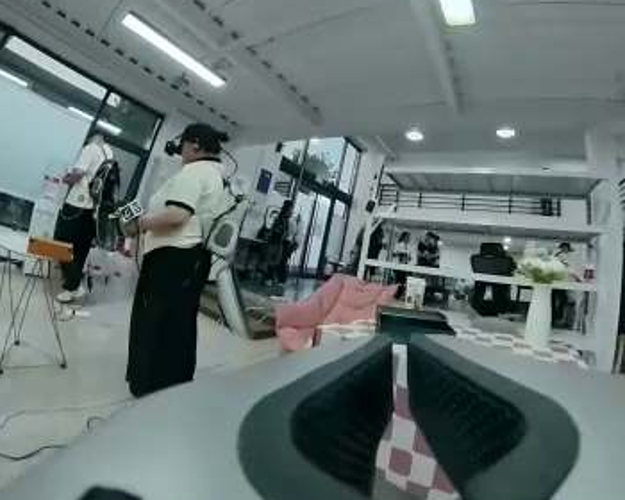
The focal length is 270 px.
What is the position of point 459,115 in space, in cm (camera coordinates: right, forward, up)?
(152.1, 234.2, 144.6)

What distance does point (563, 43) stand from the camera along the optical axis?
110.1cm

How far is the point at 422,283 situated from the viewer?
1.11m

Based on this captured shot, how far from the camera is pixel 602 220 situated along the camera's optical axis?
1.43 metres

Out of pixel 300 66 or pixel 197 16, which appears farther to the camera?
pixel 300 66

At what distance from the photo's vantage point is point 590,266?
1.39 metres

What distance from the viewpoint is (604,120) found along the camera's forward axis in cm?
141.2

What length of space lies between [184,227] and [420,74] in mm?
2457

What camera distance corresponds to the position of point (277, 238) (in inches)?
207.69

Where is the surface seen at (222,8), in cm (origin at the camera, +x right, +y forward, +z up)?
(-98.4, 194.1, 210.6)

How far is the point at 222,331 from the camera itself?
310.7 cm

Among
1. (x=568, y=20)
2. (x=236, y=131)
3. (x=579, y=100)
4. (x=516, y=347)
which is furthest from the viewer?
(x=236, y=131)

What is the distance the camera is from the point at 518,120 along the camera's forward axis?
1999 mm

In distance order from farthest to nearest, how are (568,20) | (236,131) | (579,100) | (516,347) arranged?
(236,131) → (579,100) → (568,20) → (516,347)

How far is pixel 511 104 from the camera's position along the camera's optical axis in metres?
2.02

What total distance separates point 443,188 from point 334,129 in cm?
177.0

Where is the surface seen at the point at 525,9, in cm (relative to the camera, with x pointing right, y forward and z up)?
(138.1, 102.0, 169.0)

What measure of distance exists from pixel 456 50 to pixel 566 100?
1.36 meters

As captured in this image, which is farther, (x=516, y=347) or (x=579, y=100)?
(x=579, y=100)

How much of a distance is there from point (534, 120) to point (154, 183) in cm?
474.4

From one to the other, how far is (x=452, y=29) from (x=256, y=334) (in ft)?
11.42

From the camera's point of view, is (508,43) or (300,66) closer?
(508,43)

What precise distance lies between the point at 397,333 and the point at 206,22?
2998 mm
